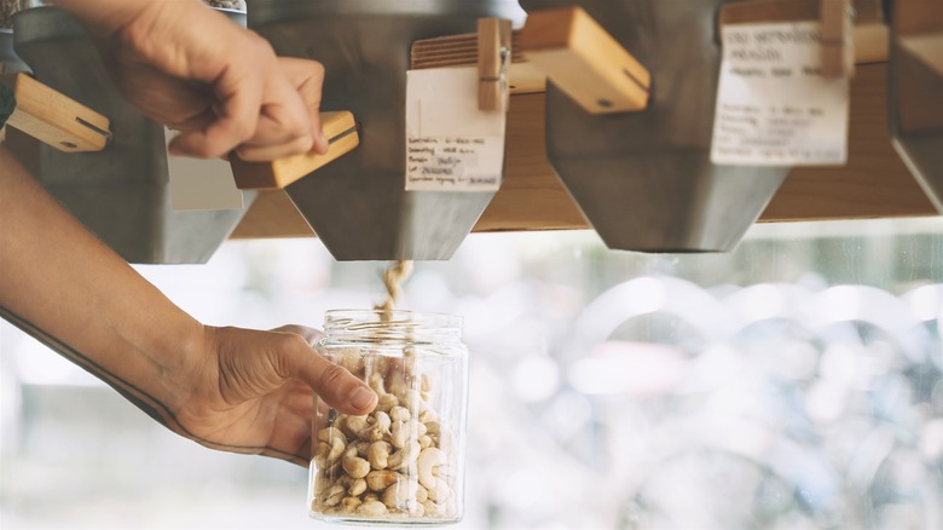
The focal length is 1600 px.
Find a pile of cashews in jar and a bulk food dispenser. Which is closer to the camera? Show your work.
Pile of cashews in jar: at (387, 455), depth ≈ 93.2 cm
Bulk food dispenser: at (122, 165), depth ≈ 102.6 cm
Compare the depths: 93.2 < 102.6
Closer: pile of cashews in jar
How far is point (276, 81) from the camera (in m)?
0.80
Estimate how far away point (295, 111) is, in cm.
80.9
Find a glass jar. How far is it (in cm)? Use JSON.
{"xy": [400, 422], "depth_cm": 94.3}
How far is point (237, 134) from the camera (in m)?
0.79
